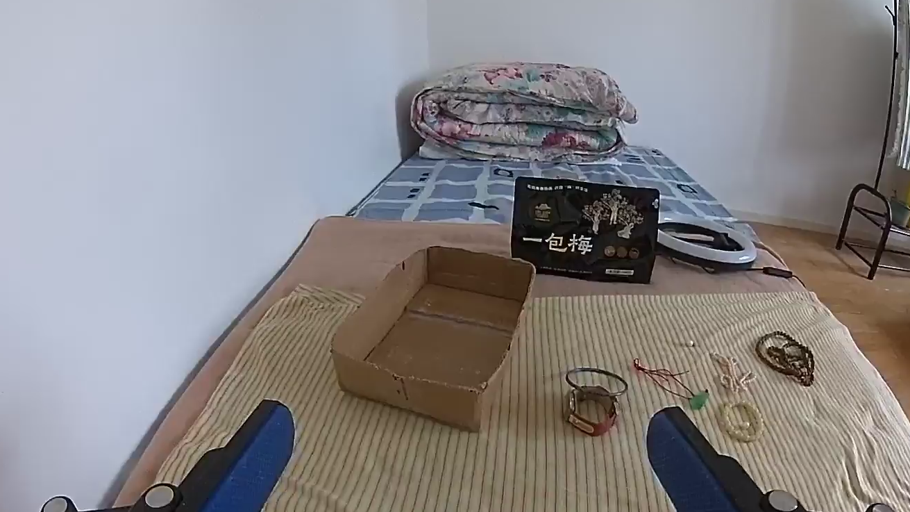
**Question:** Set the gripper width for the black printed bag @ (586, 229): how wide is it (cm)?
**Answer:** approximately 15.1 cm

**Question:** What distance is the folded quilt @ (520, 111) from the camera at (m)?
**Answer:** approximately 1.310 m

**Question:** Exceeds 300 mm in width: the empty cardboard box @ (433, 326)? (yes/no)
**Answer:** no

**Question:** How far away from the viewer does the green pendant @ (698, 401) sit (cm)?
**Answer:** approximately 41.8 cm

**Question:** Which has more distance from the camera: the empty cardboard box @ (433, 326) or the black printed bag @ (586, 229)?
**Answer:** the black printed bag

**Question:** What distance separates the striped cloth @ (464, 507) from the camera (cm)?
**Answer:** approximately 33.1 cm

